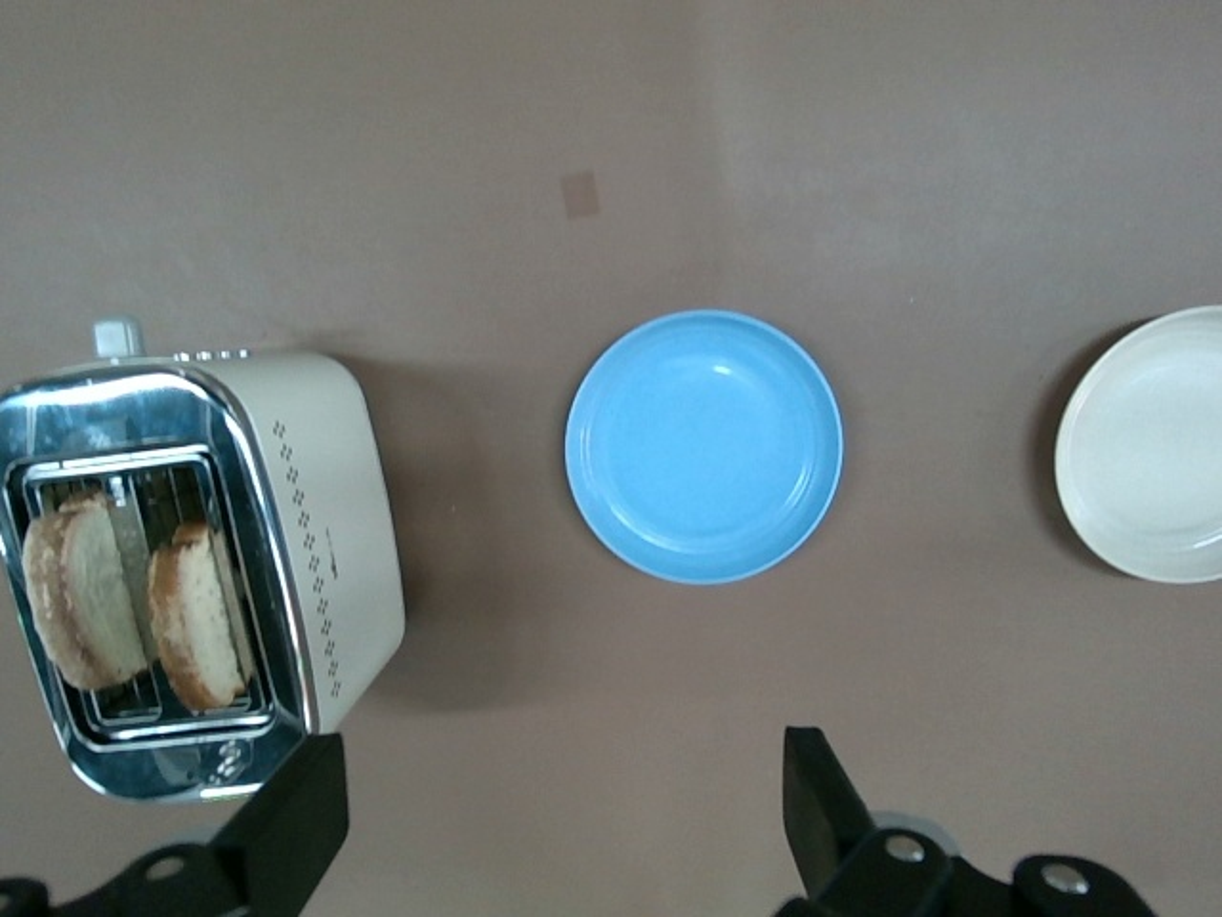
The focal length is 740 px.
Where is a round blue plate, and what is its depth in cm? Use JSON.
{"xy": [707, 434], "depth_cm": 54.6}
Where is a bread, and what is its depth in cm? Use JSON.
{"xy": [188, 612], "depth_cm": 36.9}
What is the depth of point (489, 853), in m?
0.628
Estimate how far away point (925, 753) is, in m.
0.597
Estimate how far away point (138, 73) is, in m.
0.523
